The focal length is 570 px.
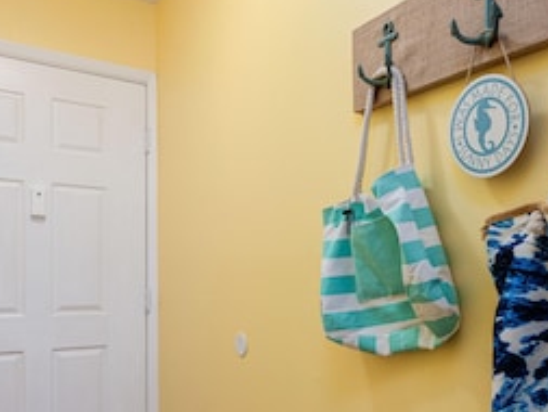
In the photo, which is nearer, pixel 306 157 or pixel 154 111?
pixel 306 157

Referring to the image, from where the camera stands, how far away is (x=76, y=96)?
2599 mm

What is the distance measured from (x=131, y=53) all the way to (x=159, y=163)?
0.51 meters

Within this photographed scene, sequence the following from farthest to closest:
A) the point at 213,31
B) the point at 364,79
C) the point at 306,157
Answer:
the point at 213,31, the point at 306,157, the point at 364,79

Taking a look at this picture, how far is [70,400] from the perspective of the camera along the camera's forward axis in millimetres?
2448

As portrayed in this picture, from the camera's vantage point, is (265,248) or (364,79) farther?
(265,248)

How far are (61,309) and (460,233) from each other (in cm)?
188

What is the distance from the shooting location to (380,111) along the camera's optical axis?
137 centimetres

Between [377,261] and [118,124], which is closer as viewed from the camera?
[377,261]

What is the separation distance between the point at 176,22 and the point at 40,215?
39.0 inches

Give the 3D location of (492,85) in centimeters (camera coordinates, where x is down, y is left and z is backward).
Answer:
(-22, -41, -104)

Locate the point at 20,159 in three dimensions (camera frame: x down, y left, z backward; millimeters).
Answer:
(-171, 1000, -2464)

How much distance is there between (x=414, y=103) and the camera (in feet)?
4.21

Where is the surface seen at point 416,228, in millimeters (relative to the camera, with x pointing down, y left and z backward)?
(49, -294, -1124)

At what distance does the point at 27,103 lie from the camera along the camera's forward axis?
251cm

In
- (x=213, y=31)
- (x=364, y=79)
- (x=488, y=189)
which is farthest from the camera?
(x=213, y=31)

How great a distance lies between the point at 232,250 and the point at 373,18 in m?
0.95

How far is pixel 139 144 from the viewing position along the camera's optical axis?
270 cm

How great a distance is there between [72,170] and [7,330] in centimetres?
70

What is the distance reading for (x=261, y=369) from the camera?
181 cm

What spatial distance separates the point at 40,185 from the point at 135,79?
0.64 m

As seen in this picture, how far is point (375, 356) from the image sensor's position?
4.30 ft

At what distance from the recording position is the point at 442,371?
3.75ft
